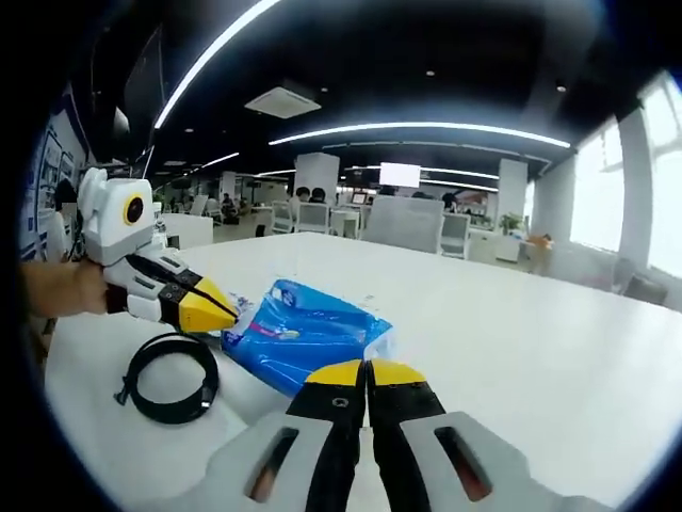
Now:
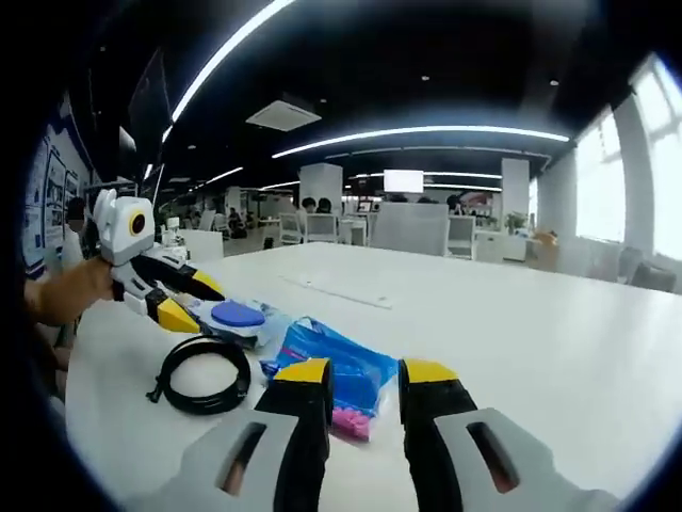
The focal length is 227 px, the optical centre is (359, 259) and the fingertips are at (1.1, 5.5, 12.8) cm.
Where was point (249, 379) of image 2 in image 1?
[217, 385]
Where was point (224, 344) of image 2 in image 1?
[195, 343]
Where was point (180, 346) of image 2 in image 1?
[149, 343]
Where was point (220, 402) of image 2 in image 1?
[184, 410]
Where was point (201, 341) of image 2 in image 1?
[172, 339]
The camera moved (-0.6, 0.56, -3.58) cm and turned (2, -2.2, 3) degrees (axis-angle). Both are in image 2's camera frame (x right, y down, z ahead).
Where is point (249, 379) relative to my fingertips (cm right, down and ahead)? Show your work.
Same point in image 1: (217, 385)
Lens distortion: too large to triangulate
Depth by eye ≈ 19.7 cm
Right of the camera ≈ -11.8 cm
Down from the camera ≈ 12.8 cm
From the fingertips = (right, down, depth) - fingertips = (-11.8, 12.8, 19.7) - (1.1, 5.5, 12.8) = (-12.9, 7.3, 6.9) cm
Between the fingers? no
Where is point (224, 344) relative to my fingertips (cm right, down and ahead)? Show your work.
Same point in image 1: (195, 343)
Lens distortion: too large to triangulate
Depth by eye ≈ 24.7 cm
Right of the camera ≈ -18.0 cm
Down from the camera ≈ 11.2 cm
From the fingertips = (right, down, depth) - fingertips = (-18.0, 11.2, 24.7) - (1.1, 5.5, 12.8) = (-19.1, 5.7, 11.9) cm
Between the fingers? no
